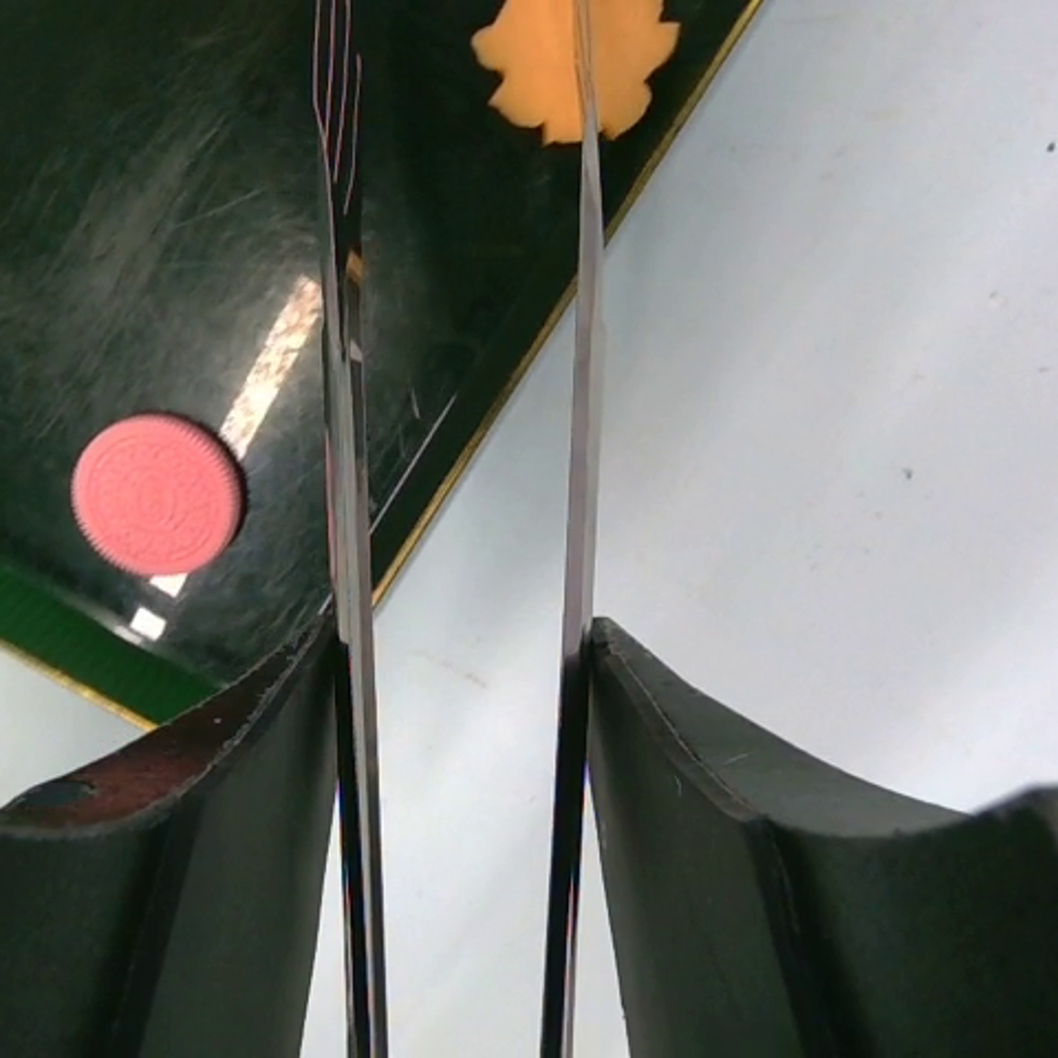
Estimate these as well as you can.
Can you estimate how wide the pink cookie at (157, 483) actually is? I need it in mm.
around 46 mm
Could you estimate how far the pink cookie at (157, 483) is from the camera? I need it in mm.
around 230 mm
